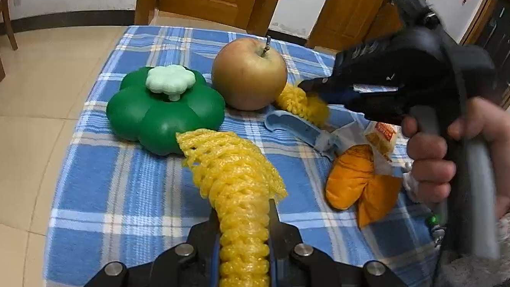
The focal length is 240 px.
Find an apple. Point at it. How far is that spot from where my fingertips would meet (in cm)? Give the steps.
Where the fingertips would meet: at (246, 206), depth ≈ 13.1 cm
Apple: at (249, 71), depth ≈ 18.1 cm
Forward = object depth - fingertip depth = 18.1 - 13.1 = 5.0 cm
Right of the fingertips ≈ 0.2 cm
Down from the fingertips ≈ -9.3 cm
Straight-line distance = √(forward² + right² + down²) = √(5.0² + 0.2² + (-9.3)²) = 10.6 cm
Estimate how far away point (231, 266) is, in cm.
7.4
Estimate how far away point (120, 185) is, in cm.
13.5
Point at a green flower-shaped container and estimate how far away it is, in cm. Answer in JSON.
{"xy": [140, 114], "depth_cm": 14.9}
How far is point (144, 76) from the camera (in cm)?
17.1
